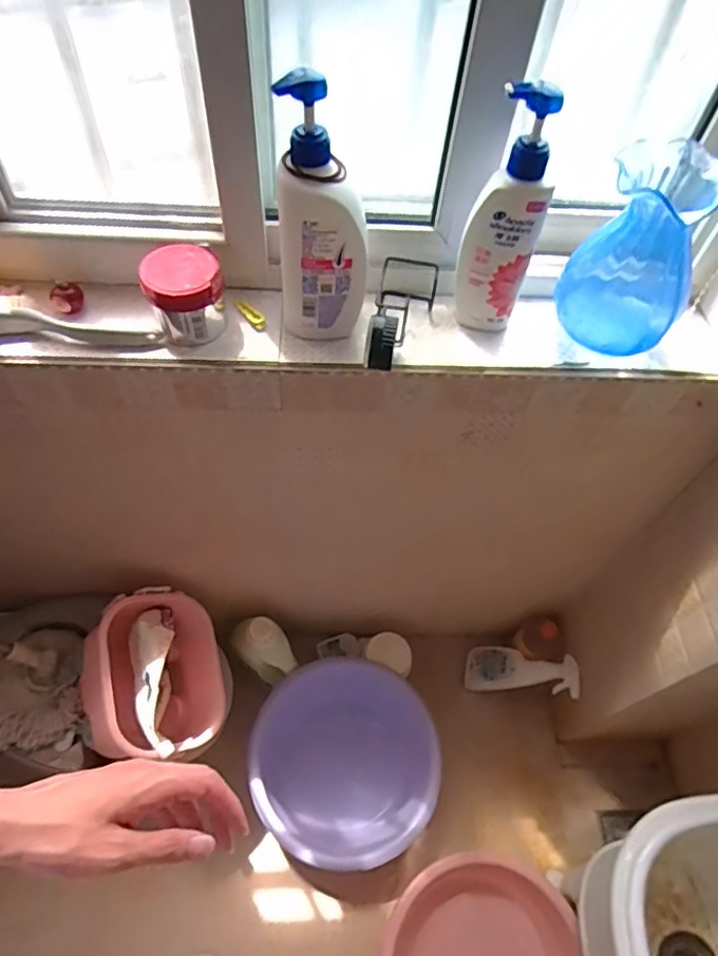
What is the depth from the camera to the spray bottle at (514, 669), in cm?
129.6
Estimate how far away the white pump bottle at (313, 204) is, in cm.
58.7
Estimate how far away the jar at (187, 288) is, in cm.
65.0
